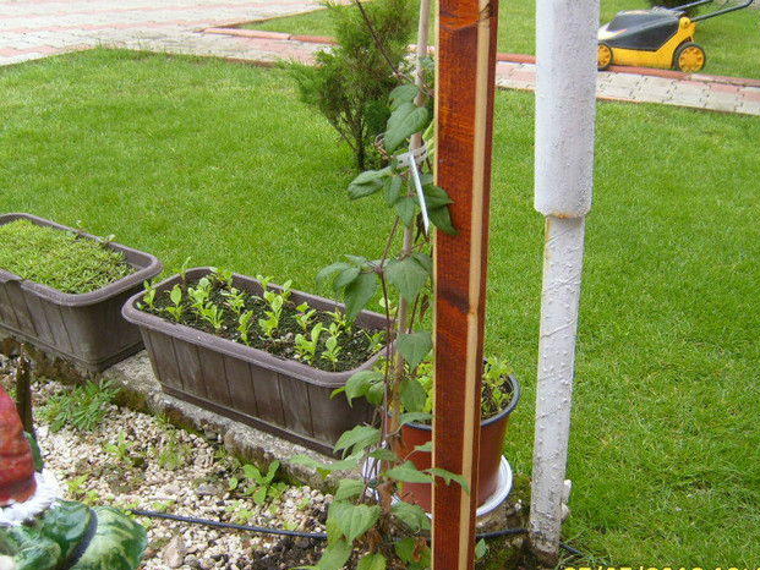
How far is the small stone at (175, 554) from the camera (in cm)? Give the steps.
Endpoints: (175, 536), (175, 568)
True size ~ 10.2 cm
Apparent size = 568 - 536 = 32 px
Focal length ~ 730 px
Distance = focal length * true size / apparent size = 730 * 10.2 / 32 = 232.7 cm
